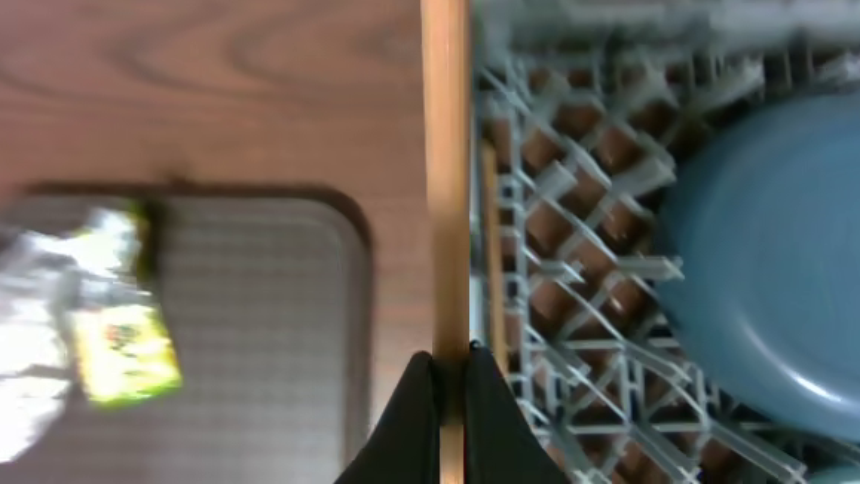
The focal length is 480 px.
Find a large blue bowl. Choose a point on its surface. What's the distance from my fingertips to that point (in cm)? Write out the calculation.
Where the fingertips would meet: pixel (440, 391), depth ≈ 9.5 cm
Large blue bowl: pixel (790, 214), depth ≈ 24.4 cm
Forward = object depth - fingertip depth = 24.4 - 9.5 = 14.9 cm
Right of the fingertips ≈ 17.9 cm
Down from the fingertips ≈ -3.5 cm
Distance = √(forward² + right² + down²) = √(14.9² + 17.9² + (-3.5)²) = 23.6 cm
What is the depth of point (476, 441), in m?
0.063
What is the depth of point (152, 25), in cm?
37.7
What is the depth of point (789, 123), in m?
0.256
